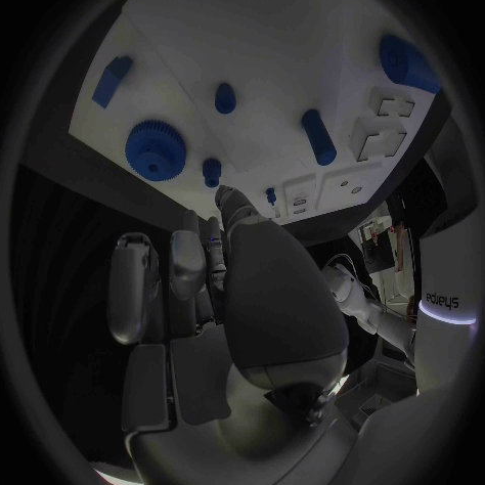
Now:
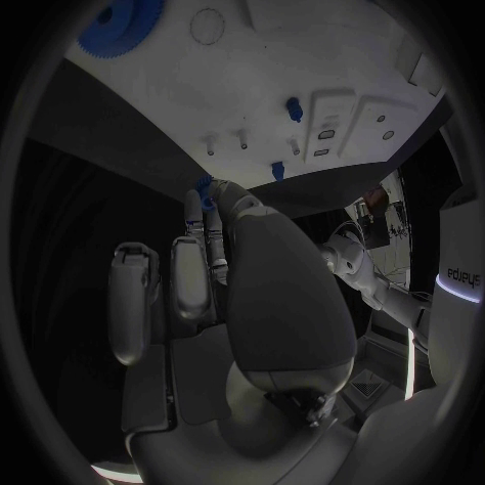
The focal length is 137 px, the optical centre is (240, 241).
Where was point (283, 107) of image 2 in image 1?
[264, 193]
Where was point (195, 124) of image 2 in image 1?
[208, 205]
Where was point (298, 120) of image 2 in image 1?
[272, 203]
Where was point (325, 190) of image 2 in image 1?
[315, 229]
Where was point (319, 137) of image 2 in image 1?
[294, 204]
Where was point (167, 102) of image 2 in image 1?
[189, 196]
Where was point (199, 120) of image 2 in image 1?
[209, 204]
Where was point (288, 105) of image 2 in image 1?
[267, 193]
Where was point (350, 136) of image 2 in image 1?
[320, 199]
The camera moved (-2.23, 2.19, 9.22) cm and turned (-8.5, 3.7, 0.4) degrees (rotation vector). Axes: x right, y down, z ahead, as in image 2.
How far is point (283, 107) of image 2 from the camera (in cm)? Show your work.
In image 1: (264, 193)
Lens distortion: too large to triangulate
Depth by eye: about 11.9 cm
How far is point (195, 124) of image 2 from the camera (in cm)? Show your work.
In image 1: (208, 205)
Lens distortion: too large to triangulate
Depth by eye: about 12.8 cm
